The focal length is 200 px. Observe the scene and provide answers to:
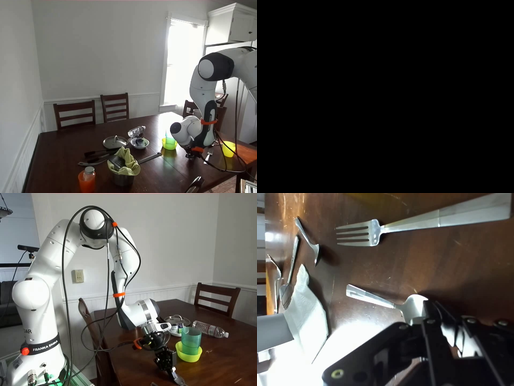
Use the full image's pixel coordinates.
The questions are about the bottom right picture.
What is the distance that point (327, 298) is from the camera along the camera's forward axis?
0.332 metres

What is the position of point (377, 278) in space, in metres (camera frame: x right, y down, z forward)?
(-0.009, -0.013, 0.229)

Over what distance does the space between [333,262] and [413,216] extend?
0.159 metres

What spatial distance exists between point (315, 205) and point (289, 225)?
12.5 centimetres

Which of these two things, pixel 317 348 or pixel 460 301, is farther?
pixel 317 348

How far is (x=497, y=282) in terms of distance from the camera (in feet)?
0.436

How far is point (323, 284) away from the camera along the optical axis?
332 millimetres

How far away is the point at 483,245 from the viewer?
5.37 inches

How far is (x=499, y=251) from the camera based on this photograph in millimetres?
129

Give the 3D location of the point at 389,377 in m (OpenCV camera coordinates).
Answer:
(0.002, 0.049, 0.109)

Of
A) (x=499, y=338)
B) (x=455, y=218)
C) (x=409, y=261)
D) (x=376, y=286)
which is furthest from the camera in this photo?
(x=376, y=286)

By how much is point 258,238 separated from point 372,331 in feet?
6.377

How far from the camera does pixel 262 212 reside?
2613mm

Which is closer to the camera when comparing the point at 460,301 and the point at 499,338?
the point at 499,338

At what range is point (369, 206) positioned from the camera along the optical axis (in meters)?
0.220

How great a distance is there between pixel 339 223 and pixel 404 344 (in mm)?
210

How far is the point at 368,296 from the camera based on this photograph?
247 mm
